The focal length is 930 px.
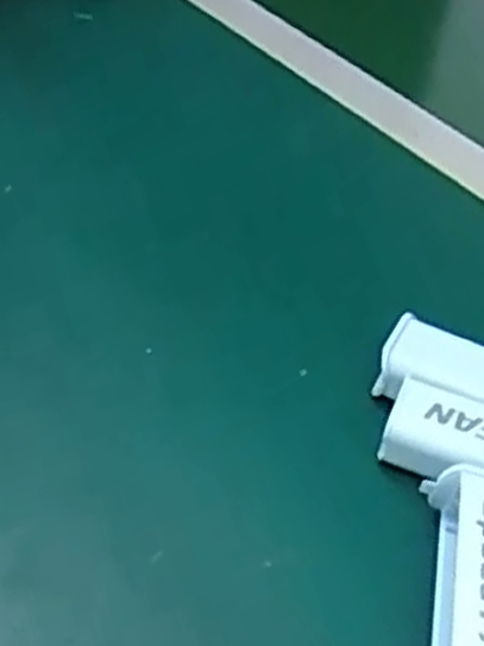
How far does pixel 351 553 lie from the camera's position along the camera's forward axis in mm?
940

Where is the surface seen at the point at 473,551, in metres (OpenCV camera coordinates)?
(0.080, 0.079, 0.331)

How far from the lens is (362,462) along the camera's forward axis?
2.946ft

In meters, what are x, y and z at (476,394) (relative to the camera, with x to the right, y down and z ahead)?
(0.096, 0.029, 0.390)

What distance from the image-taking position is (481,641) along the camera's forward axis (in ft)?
1.007

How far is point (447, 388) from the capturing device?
39.2 cm

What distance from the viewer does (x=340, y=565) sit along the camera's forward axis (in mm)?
948

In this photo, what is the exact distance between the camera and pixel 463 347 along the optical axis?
410 mm

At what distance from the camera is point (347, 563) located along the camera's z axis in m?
0.943

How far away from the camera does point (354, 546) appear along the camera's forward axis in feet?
3.065

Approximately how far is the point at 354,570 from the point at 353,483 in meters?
0.103

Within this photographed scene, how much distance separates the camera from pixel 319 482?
36.28 inches

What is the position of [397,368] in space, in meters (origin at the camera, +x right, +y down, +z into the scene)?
(0.066, 0.019, 0.400)
